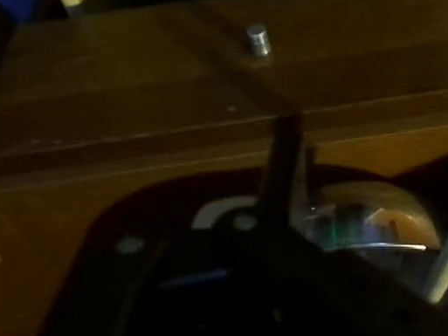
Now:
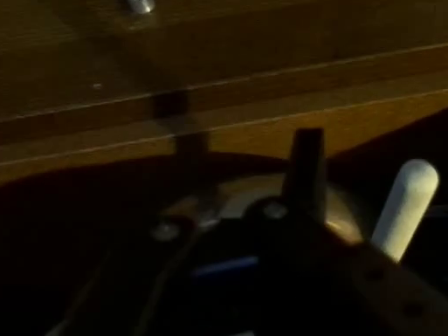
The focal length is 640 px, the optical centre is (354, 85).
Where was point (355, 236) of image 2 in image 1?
[430, 232]
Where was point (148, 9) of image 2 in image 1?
[266, 51]
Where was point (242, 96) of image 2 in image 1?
[343, 120]
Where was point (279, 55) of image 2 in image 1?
[372, 88]
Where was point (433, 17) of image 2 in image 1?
out of view
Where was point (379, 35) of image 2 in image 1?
out of view
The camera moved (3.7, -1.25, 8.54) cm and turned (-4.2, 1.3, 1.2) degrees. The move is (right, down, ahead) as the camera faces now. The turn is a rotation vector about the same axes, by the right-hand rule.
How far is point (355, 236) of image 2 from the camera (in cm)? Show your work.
Match in image 1: (430, 232)
Lens distortion: small
Corrected for the turn = (430, 232) rotated by (4.2, -1.3, -1.2) degrees = (417, 182)
Shift in x = 417 - 355 = 62 px
Pixels from centre = 417 - 354 = 63 px
Depth = (focal length · move right - pixels from centre · move ahead) / shift = (640 · 3.7 - 63 · 8.54) / 62 = (2368 - 538.02) / 62 = 1829.98 / 62 = 29.5 cm
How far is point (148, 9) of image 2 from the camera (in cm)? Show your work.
Match in image 1: (266, 51)
Lens distortion: small
Corrected for the turn = (266, 51) rotated by (4.2, -1.3, -1.2) degrees = (249, 6)
Shift in x = 249 - 148 = 101 px
Pixels from centre = 249 - 354 = -105 px
Depth = (focal length · move right - pixels from centre · move ahead) / shift = (640 · 3.7 - (-105) · 8.54) / 101 = (2368 - (-896.7)) / 101 = 3264.7 / 101 = 32.3 cm
